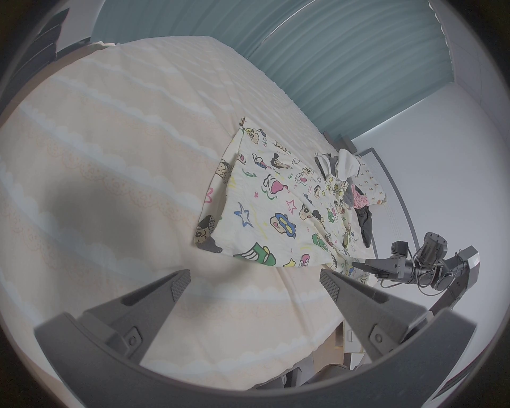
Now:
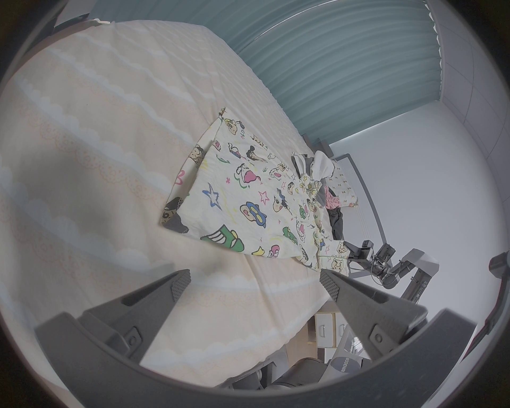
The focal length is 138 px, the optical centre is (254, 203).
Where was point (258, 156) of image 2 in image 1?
[283, 163]
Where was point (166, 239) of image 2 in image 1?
[200, 258]
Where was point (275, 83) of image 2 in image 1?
[289, 82]
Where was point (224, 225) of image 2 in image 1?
[256, 243]
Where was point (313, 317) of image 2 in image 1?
[342, 323]
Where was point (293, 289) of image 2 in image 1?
[323, 296]
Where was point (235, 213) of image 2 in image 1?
[265, 228]
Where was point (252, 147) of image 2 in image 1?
[275, 155]
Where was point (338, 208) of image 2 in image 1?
[366, 207]
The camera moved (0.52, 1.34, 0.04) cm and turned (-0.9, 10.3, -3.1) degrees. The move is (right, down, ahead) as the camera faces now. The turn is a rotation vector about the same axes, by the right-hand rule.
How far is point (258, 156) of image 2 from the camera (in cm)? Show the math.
Same point in image 1: (283, 163)
Lens distortion: small
With the camera's turn undone = (283, 163) rotated by (0.9, -10.3, 3.1) degrees = (260, 162)
Parallax in y = 162 - 156 = 6 px, too small to triangulate
Depth by eye ≈ 30.6 cm
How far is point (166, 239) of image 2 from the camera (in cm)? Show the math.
Same point in image 1: (200, 258)
Lens distortion: too large to triangulate
Depth by eye ≈ 10.7 cm
